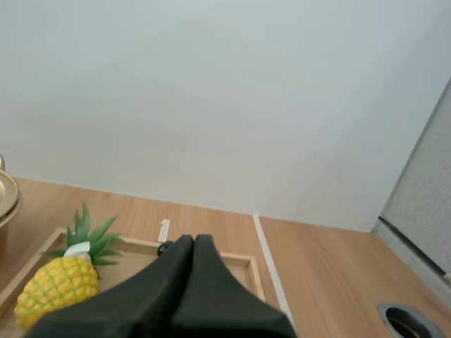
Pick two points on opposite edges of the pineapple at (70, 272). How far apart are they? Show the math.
Physical size ≈ 4.8 cm
Opposite edges: (51, 261), (97, 289)
Size in the image = √((97 - 51)² + (289 - 261)²) = 54 px
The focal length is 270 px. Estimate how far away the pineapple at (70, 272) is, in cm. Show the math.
Distance from the camera = focal length · physical size / size in the image = 270 · 4.8 / 54 = 24.0 cm
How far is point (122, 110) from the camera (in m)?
0.431
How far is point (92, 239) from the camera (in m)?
0.290
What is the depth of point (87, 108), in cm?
42.5
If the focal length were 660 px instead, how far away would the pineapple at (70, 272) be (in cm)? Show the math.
Distance from the camera = focal length · physical size / size in the image = 660 · 4.8 / 54 = 58.7 cm
